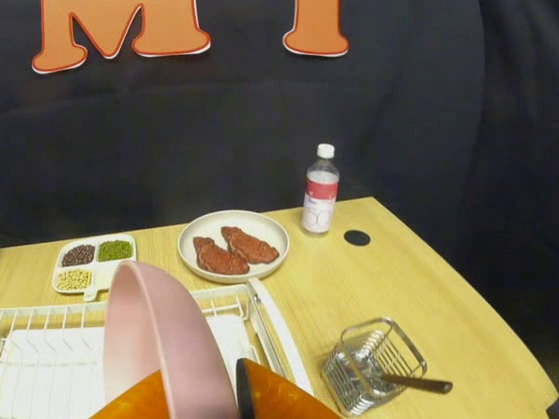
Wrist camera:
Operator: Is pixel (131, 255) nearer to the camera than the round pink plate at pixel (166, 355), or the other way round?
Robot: The round pink plate at pixel (166, 355), by the look of it.
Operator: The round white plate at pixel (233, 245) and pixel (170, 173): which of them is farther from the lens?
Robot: That would be pixel (170, 173).
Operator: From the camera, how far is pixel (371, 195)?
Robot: It's about 84.7 cm away.
